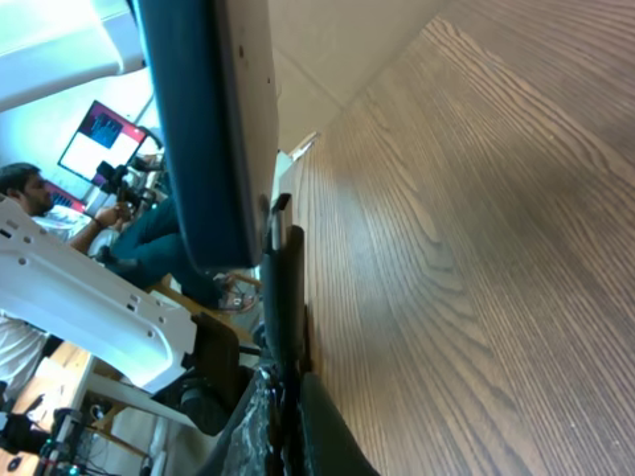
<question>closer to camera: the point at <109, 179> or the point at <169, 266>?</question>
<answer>The point at <169, 266>.</answer>
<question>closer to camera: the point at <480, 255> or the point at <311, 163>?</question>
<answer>The point at <480, 255>.</answer>
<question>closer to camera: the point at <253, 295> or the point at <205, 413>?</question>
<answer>The point at <205, 413>.</answer>
